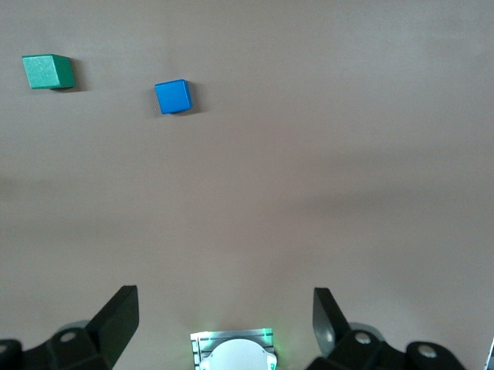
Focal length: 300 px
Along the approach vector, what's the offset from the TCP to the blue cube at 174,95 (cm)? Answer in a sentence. The blue cube at 174,95 lies ahead of the gripper tips, along the gripper axis, by 36.1 centimeters.
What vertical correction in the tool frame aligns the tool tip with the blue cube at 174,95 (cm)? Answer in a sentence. The up/down offset of the blue cube at 174,95 from the tool axis, in the gripper frame, is 17.1 centimeters up.
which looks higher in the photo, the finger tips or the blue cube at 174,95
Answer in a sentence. The blue cube at 174,95 is higher in the photo.
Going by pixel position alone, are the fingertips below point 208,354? No.
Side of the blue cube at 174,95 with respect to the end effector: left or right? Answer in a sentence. Aligning the TCP with the blue cube at 174,95 requires a shift to the left.
